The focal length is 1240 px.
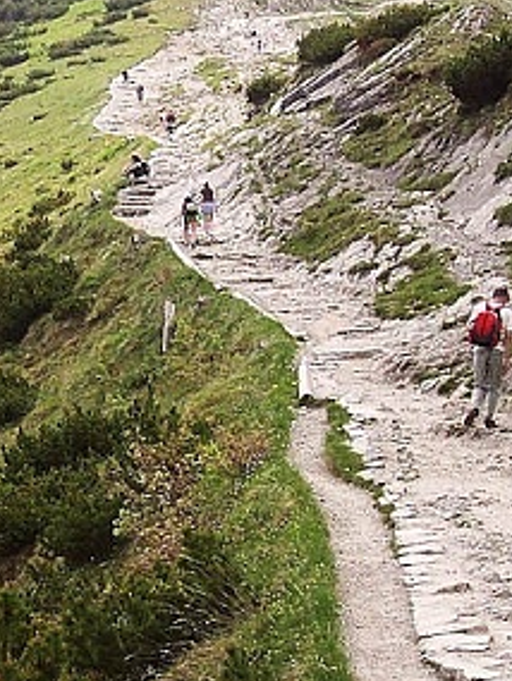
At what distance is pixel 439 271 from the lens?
22.8 meters

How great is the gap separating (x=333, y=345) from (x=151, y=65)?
41791mm

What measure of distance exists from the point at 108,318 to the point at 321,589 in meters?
15.3

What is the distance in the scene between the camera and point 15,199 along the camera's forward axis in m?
42.0

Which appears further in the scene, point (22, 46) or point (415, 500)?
point (22, 46)

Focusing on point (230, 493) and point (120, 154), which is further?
point (120, 154)

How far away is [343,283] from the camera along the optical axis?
25.3 m

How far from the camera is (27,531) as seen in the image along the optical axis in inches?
609

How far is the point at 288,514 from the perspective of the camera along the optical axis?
13.2m

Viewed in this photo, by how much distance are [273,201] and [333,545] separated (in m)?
20.6

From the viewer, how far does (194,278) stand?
2551cm

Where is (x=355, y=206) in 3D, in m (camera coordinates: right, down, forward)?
(2.24, -3.03, 28.64)

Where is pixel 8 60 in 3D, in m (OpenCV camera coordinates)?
(-14.10, -15.90, 71.10)

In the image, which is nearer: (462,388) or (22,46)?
(462,388)

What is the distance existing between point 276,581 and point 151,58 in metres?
53.3

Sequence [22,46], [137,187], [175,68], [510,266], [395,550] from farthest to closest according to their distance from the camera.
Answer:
[22,46] > [175,68] > [137,187] > [510,266] > [395,550]

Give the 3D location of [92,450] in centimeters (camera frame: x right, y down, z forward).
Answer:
(-237, 159, 1780)

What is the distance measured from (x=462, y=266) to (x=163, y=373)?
5.70 metres

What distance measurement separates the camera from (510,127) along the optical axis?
26.8 metres

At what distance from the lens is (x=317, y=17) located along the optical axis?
7068cm

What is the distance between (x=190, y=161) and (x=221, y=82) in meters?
14.9

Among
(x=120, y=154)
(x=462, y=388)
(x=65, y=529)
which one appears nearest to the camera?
(x=65, y=529)

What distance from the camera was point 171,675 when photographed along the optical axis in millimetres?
10522
